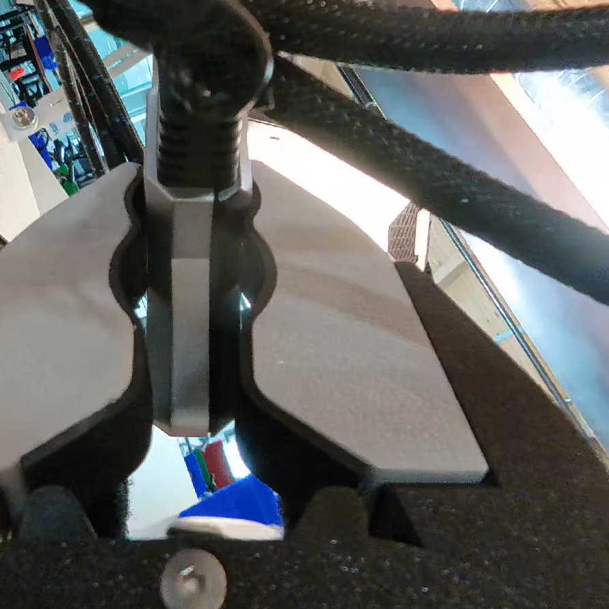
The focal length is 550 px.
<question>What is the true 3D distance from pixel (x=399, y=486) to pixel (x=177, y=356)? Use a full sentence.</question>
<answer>A straight line from pixel (x=399, y=486) to pixel (x=177, y=356) would be 0.049m long.</answer>
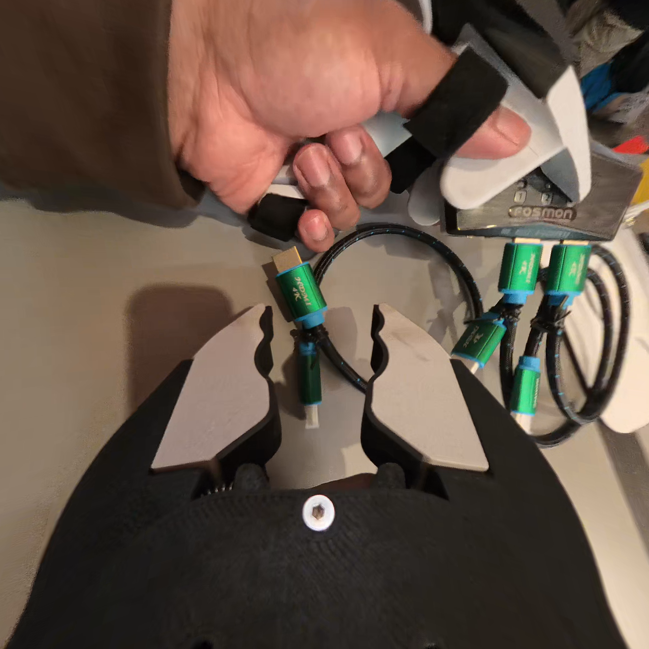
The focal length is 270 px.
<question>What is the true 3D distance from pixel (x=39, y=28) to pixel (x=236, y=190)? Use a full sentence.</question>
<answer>A straight line from pixel (x=39, y=28) to pixel (x=236, y=190) would be 0.066m long.</answer>
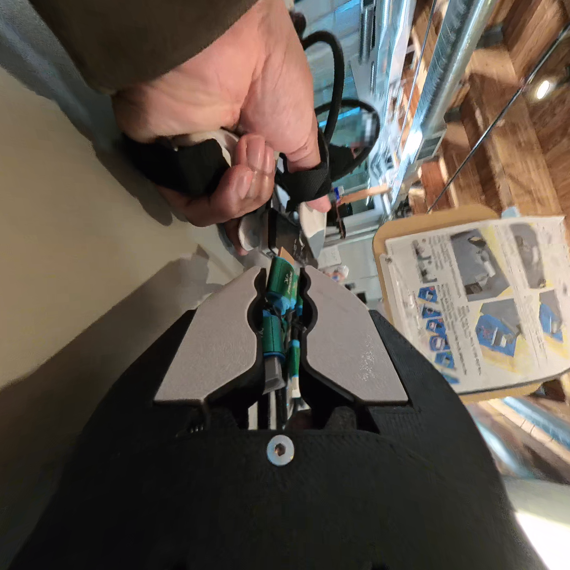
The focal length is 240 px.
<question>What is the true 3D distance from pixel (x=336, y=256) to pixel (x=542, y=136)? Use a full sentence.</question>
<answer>A straight line from pixel (x=336, y=256) to pixel (x=542, y=136) would be 2.568m long.</answer>
